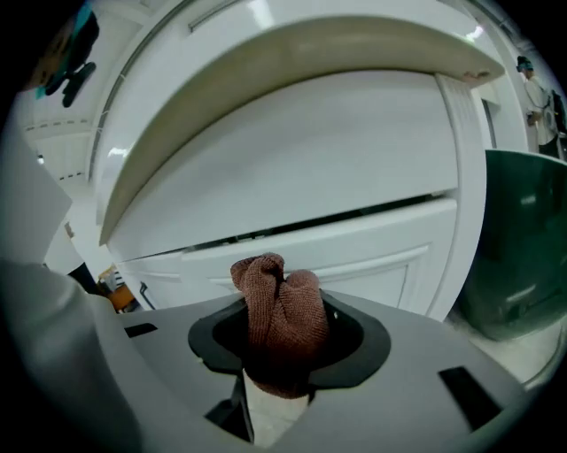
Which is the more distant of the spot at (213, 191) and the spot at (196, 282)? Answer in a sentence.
Of the spot at (213, 191) and the spot at (196, 282), the one farther from the camera is the spot at (196, 282).
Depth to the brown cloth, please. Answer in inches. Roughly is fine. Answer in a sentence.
The distance between the lens and the brown cloth is 3 inches.
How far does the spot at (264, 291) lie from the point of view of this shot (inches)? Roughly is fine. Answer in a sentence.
Looking through the camera, the spot at (264, 291) is about 3 inches away.
